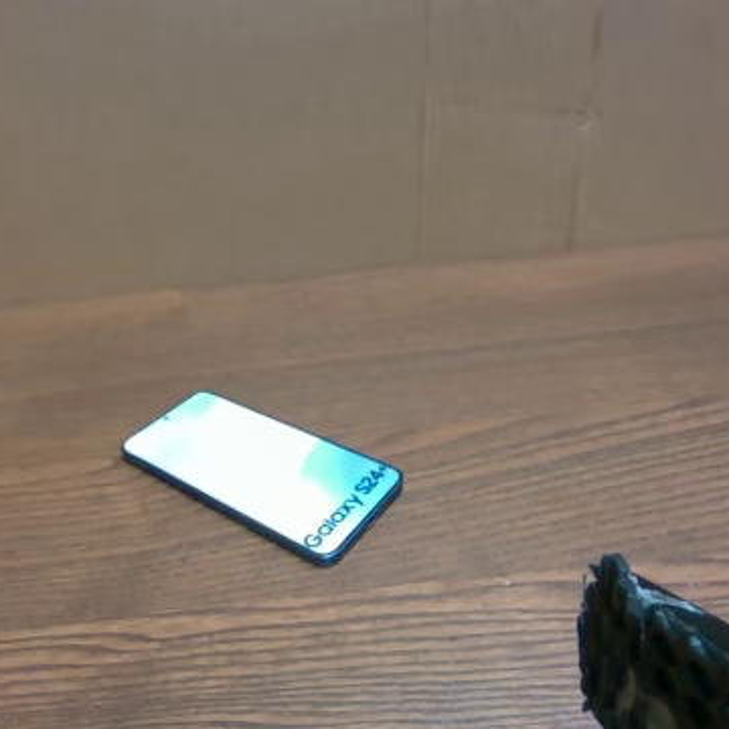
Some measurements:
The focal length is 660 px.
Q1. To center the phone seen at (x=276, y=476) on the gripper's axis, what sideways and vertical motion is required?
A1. You'd move 0.1 in to the left and 5.4 in down.

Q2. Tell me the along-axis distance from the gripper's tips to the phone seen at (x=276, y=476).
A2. About 8.8 in, forward only.

